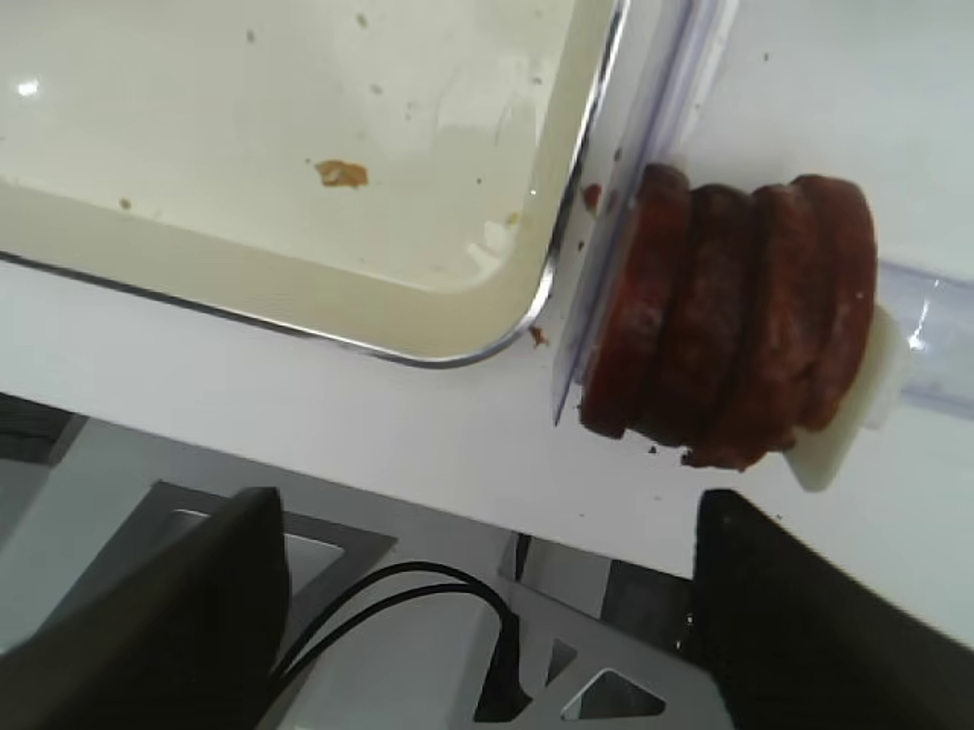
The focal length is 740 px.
sideways move to the dark reddish-brown meat patties near (731, 317): right 0.045m
the dark reddish-brown meat patties near (731, 317) along-axis offset from fingertips: 0.030m
